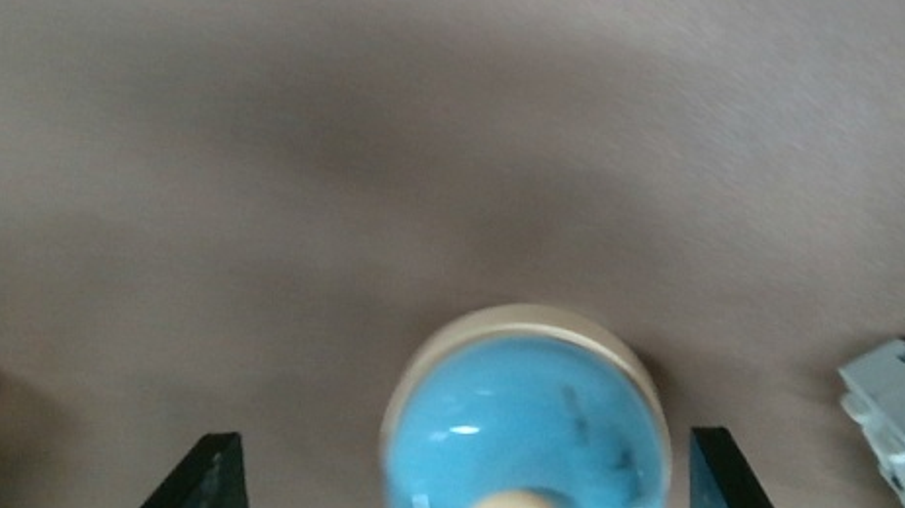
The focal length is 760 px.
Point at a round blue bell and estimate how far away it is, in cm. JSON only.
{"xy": [522, 485], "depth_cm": 14.1}
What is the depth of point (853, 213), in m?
0.167
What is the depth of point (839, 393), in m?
0.172
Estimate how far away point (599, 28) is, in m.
0.164
